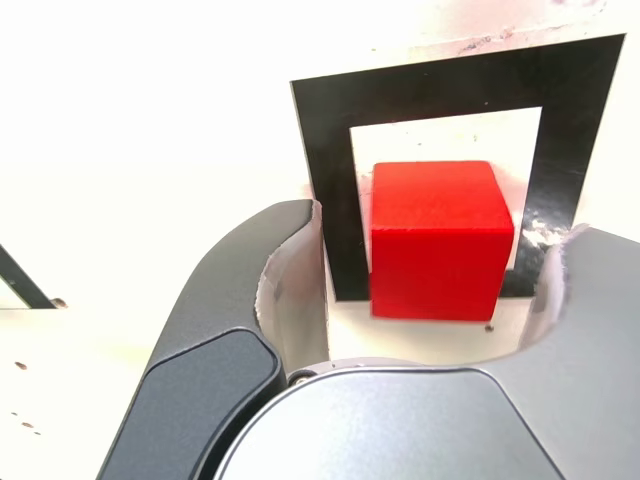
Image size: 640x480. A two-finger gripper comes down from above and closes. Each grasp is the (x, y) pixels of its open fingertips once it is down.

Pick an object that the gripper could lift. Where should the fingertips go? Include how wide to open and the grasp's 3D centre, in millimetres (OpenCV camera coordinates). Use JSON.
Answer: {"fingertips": [[342, 224], [519, 222]], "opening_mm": 62, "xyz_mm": [40, -6, 141]}

